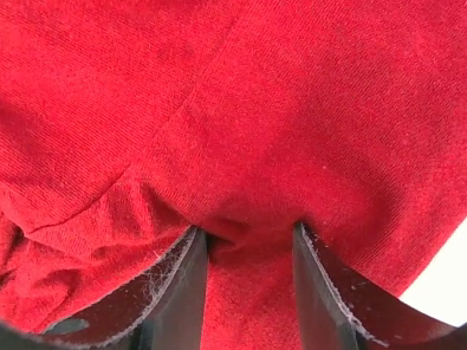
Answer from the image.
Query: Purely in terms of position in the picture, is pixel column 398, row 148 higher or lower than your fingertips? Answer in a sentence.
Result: In the picture, pixel column 398, row 148 appears higher than the fingertips.
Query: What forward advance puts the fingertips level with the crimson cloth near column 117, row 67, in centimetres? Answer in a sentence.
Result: Counting only the direction the gripper points, the crimson cloth near column 117, row 67 is ahead of the jaw tips by 2.4 cm.
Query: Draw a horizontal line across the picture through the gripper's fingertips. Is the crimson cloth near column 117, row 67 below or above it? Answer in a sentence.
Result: The crimson cloth near column 117, row 67 appears above the gripper's fingertips in the picture.
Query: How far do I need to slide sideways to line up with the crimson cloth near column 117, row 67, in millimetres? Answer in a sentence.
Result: I need to move sideways to line up with the crimson cloth near column 117, row 67, and the move is 36 mm left.
